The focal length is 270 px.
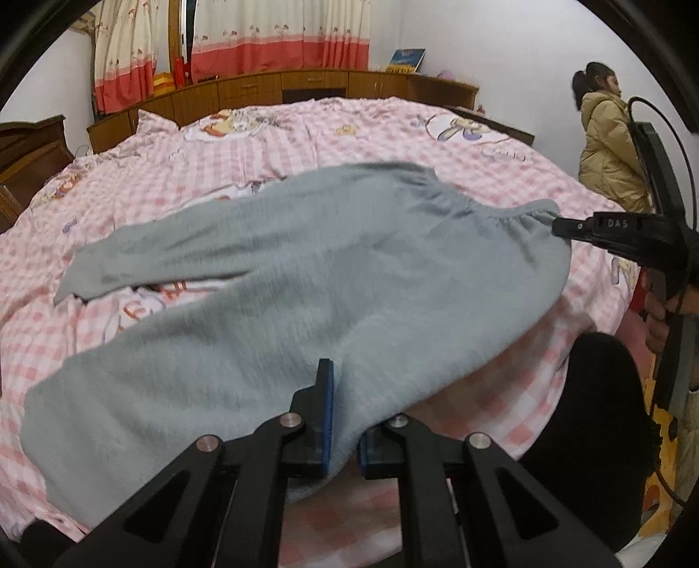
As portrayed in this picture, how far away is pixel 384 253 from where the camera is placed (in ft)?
0.83

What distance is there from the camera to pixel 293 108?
0.84 metres

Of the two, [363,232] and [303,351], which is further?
[363,232]

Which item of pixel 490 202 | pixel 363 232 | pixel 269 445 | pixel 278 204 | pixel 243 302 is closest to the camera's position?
pixel 269 445

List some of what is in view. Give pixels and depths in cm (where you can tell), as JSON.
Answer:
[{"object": "pink-and-white checked sheet", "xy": [371, 144], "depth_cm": 53.9}, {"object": "tan padded coat", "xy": [609, 144]}, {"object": "red hem", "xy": [279, 39]}]

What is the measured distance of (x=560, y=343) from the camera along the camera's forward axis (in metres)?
0.20

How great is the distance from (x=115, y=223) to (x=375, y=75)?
2.46m

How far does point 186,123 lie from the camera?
153.2 cm

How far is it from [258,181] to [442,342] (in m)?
0.40

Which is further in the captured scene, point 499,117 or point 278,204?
point 499,117

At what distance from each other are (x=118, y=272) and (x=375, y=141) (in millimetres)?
590

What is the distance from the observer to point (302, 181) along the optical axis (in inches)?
14.07

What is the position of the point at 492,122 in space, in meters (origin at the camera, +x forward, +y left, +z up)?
(1.222, -0.979, 1.123)

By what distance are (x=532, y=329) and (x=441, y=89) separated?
2372mm

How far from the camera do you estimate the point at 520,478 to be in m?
0.04

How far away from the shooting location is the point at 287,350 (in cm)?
16.8

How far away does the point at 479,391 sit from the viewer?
17.7cm

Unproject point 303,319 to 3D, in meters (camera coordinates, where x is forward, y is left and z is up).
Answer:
(0.183, 0.024, -0.014)
